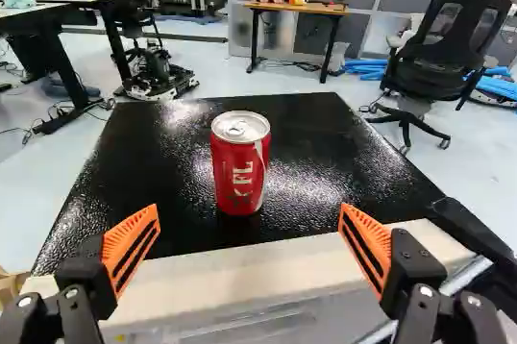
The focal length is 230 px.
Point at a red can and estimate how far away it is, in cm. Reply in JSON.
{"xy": [240, 133], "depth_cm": 20.9}
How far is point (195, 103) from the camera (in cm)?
45.2
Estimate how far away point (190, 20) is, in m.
4.930
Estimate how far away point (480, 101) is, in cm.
239.9
